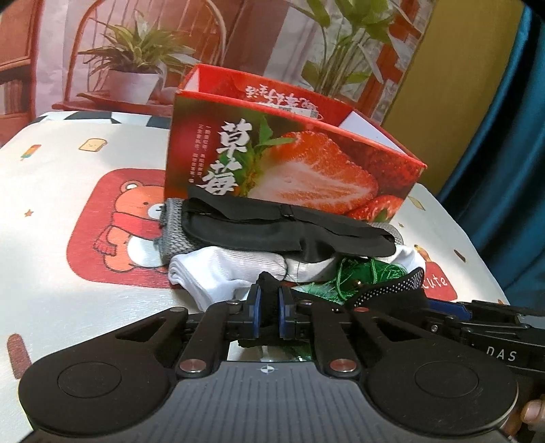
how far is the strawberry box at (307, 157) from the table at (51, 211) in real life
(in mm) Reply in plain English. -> Close to 271 millimetres.
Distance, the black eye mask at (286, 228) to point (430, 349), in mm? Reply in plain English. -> Looks like 170 millimetres.
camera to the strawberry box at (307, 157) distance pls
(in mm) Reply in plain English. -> Depth: 237 millimetres.
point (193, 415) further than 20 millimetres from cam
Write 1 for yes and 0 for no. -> 1
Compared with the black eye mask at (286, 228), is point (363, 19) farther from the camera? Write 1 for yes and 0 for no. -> 1
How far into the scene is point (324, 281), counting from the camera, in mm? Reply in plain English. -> Roughly 222 millimetres from the viewpoint.
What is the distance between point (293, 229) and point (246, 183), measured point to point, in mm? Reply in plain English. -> 67 millimetres or so.
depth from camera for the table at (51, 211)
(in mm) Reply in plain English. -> 192 millimetres.
